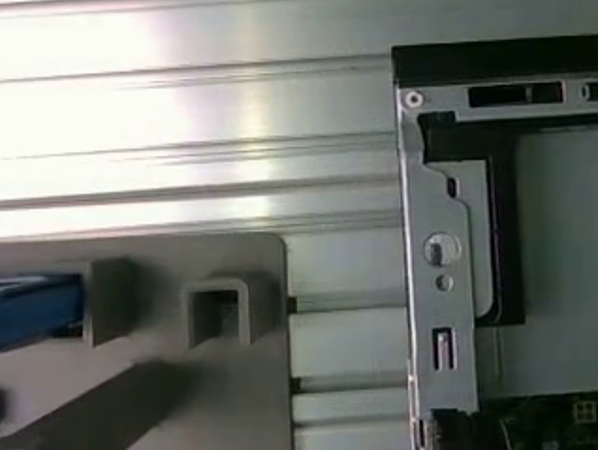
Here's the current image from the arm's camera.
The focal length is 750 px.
Compare the depth of the surface at (459,396) and the surface at (330,187). Which is farther? Answer in a sentence. -> The surface at (330,187) is the more distant one.
Quick one: the surface at (155,164) or the surface at (503,192), which is farther out from the camera? Tell me briefly. -> the surface at (155,164)
Let me know the depth of the single grey holder at (140,394). Measure in inches. Tell me briefly. -> Depth: 14.2 in.
For this image, determine the depth of the surface at (226,428). Measure in inches. Tell me briefly. -> Maybe 15.1 in.
